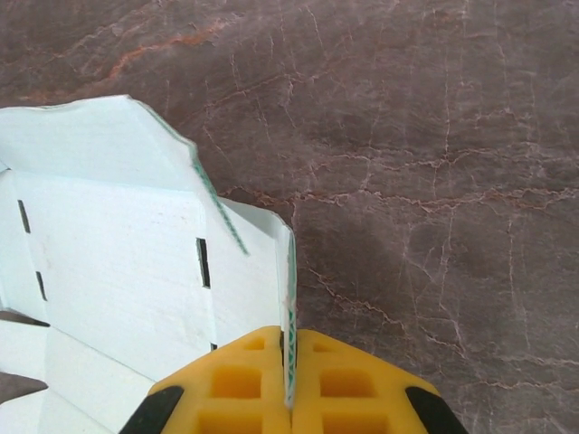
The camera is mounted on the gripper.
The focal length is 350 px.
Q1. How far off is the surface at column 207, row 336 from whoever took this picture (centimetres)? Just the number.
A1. 15.4

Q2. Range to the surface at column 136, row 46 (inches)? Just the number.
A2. 8.9

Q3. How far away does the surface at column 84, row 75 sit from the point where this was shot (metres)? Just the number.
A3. 0.241

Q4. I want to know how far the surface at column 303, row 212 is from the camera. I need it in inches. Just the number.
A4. 6.8

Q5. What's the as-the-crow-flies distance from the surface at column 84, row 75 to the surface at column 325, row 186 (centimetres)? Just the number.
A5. 19.3

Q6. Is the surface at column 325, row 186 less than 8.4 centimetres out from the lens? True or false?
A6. false

